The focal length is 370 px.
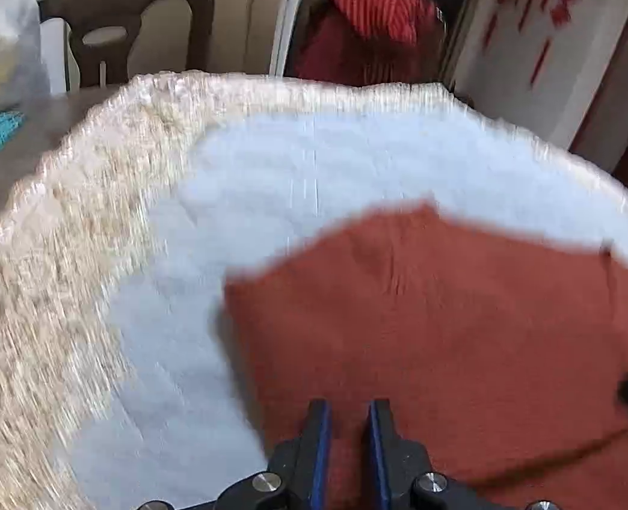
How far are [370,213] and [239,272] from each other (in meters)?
0.084

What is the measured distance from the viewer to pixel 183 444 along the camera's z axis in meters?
0.110

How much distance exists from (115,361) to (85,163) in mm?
199

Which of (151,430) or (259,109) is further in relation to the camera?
(259,109)

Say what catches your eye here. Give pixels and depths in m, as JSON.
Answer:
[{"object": "white quilted cover", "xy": [243, 189], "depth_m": 0.230}]

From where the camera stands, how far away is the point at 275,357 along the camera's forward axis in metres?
0.130

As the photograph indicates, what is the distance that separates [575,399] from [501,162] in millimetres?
287

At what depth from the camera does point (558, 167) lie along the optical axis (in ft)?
1.345

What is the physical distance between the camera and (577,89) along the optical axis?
5.401ft

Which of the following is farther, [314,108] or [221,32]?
[221,32]

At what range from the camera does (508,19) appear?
7.331 feet

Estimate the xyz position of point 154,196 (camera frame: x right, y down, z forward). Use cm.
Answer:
(-9.9, -3.8, 21.4)

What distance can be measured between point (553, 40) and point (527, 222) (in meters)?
2.499

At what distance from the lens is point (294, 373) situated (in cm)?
12.6

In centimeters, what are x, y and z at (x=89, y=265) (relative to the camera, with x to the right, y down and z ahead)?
(-11.7, 0.1, 16.9)

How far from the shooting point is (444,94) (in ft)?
1.476

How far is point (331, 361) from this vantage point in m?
0.133
